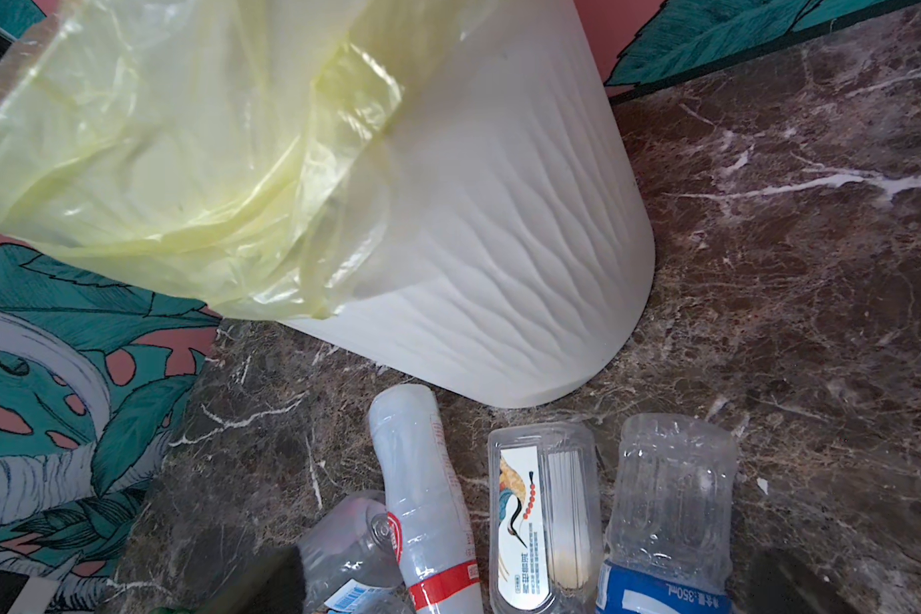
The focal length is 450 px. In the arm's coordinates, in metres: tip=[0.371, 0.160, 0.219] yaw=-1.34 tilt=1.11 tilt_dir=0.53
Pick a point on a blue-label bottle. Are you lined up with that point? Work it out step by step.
Blue-label bottle: at (664, 596)
Going straight down, the gripper lands at: (687, 599)
Gap right in the picture ≈ -0.009 m
Gap up in the picture ≈ 0.001 m
Picture right, in the arm's axes = (cos(yaw), sin(yaw)) = (cos(-1.34), sin(-1.34)) = (0.229, -0.973)
Picture up, in the arm's axes = (-sin(yaw), cos(yaw)) = (0.973, 0.229)
Move = gap right × picture right + gap up × picture up = -0.009 × (0.229, -0.973) + 0.001 × (0.973, 0.229) = (-0.001, 0.009) m
Target = tip + move = (0.371, 0.160) + (-0.001, 0.009) = (0.370, 0.169) m
Distance to move = √((-0.001)² + 0.009²) = 0.009 m
Lined up (within 0.02 m)? 0.009 < 0.02, so yes
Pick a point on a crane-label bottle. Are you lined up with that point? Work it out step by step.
Crane-label bottle: at (542, 526)
Going straight down, the gripper lands at: (687, 599)
Gap right in the picture ≈ -0.069 m
Gap up in the picture ≈ 0.033 m
Picture right, in the arm's axes = (cos(yaw), sin(yaw)) = (cos(-1.34), sin(-1.34)) = (0.229, -0.973)
Picture up, in the arm's axes = (-sin(yaw), cos(yaw)) = (0.973, 0.229)
Move = gap right × picture right + gap up × picture up = -0.069 × (0.229, -0.973) + 0.033 × (0.973, 0.229) = (0.016, 0.075) m
Target = tip + move = (0.371, 0.160) + (0.016, 0.075) = (0.387, 0.235) m
Distance to move = √(0.016² + 0.075²) = 0.077 m
Lined up (within 0.02 m)? 0.077 ≥ 0.02, so no
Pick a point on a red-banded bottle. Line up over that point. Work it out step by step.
Red-banded bottle: at (435, 526)
Going straight down, the gripper lands at: (687, 599)
Gap right in the picture ≈ -0.156 m
Gap up in the picture ≈ 0.040 m
Picture right, in the arm's axes = (cos(yaw), sin(yaw)) = (cos(-1.34), sin(-1.34)) = (0.229, -0.973)
Picture up, in the arm's axes = (-sin(yaw), cos(yaw)) = (0.973, 0.229)
Move = gap right × picture right + gap up × picture up = -0.156 × (0.229, -0.973) + 0.040 × (0.973, 0.229) = (0.003, 0.161) m
Target = tip + move = (0.371, 0.160) + (0.003, 0.161) = (0.374, 0.321) m
Distance to move = √(0.003² + 0.161²) = 0.161 m
Lined up before moving (within 0.02 m)? 0.161 ≥ 0.02, so no
